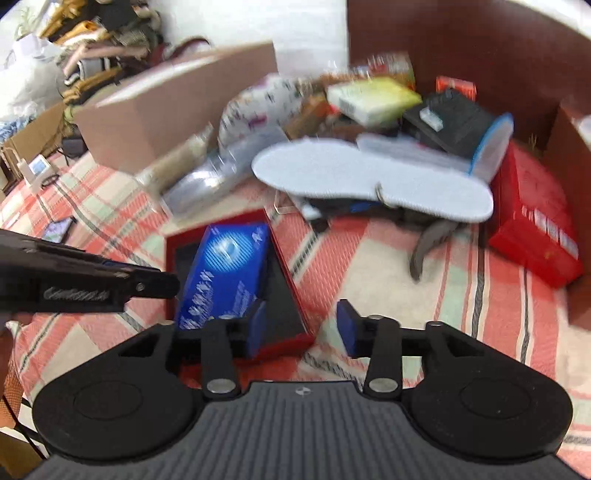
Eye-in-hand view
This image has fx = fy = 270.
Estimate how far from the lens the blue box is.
Relative to the camera, the blue box sits at a depth of 20.1 cm.
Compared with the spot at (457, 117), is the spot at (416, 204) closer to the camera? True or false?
true
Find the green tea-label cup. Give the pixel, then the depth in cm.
I can't answer that: there isn't a green tea-label cup in the photo.
